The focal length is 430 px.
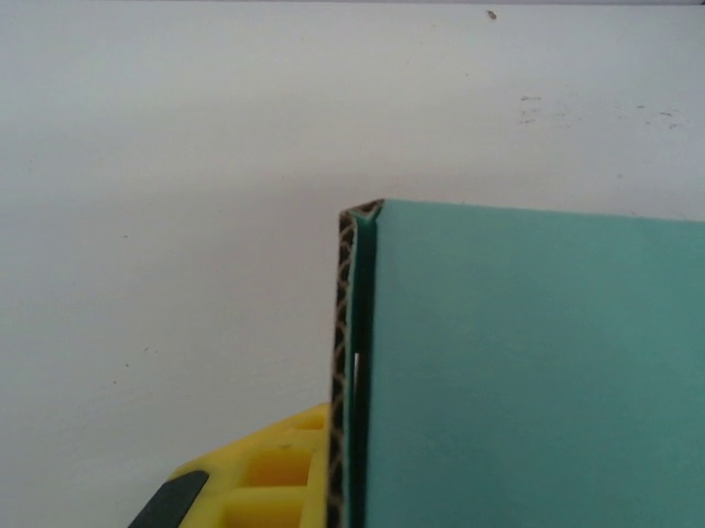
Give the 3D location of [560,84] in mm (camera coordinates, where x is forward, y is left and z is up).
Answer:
(390, -192, 164)

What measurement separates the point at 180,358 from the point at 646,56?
0.527 m

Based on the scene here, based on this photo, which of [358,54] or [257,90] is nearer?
[257,90]

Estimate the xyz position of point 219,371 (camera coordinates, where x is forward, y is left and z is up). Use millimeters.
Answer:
(208, 62, -52)

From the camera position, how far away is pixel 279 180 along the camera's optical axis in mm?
272

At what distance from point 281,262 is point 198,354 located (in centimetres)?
6.7

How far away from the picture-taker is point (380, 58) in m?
0.356

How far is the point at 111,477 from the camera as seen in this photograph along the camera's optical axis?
17.8cm

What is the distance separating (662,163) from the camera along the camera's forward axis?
0.362 meters

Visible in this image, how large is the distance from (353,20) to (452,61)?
0.094m

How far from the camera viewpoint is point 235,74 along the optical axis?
1.023 ft

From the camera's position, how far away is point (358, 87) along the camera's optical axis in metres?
0.332

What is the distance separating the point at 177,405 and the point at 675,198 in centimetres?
38.8

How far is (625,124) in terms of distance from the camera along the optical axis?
1.243 feet

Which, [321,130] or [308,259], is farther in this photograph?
[321,130]

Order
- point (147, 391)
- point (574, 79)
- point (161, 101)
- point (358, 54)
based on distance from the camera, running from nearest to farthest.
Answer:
point (147, 391) → point (161, 101) → point (358, 54) → point (574, 79)

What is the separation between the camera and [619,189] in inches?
13.16

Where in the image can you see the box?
(529, 363)
